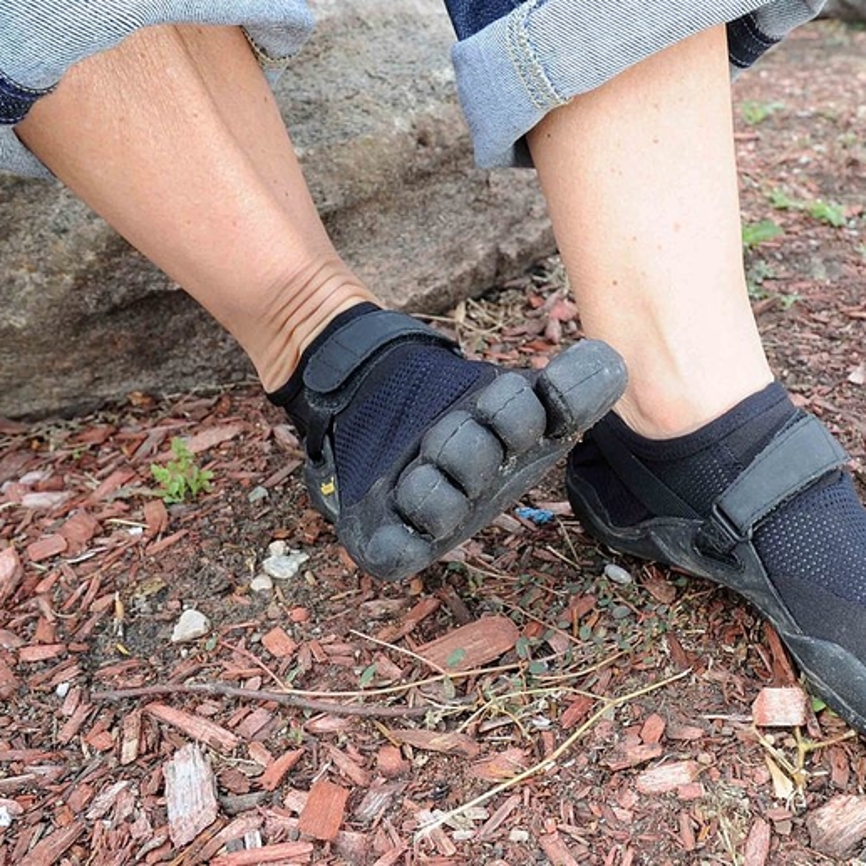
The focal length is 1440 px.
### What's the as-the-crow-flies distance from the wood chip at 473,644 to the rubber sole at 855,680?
15cm.

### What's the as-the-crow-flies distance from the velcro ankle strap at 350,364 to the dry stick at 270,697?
14cm.

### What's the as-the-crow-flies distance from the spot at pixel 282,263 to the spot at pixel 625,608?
20cm.

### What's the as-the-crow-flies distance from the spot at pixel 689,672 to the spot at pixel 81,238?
37cm.

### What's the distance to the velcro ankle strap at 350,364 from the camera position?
57cm.

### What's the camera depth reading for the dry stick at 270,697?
57cm.

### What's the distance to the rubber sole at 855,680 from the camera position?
53cm.

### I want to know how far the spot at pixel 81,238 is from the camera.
70cm.

